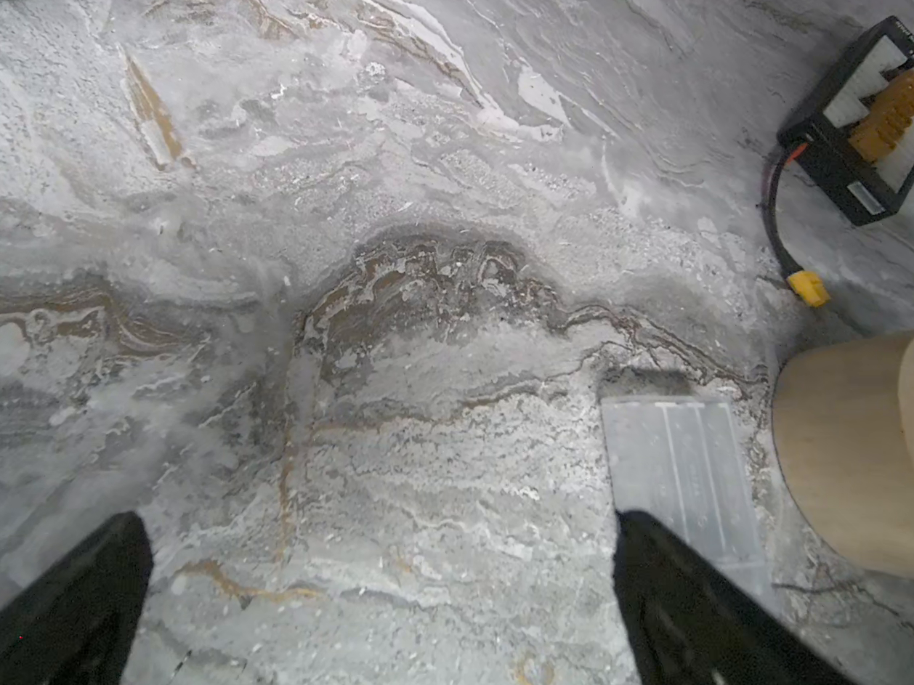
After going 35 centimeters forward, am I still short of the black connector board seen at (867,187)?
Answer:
no
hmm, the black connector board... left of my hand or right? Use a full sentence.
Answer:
For alignment with the black connector board, the direction of travel is right.
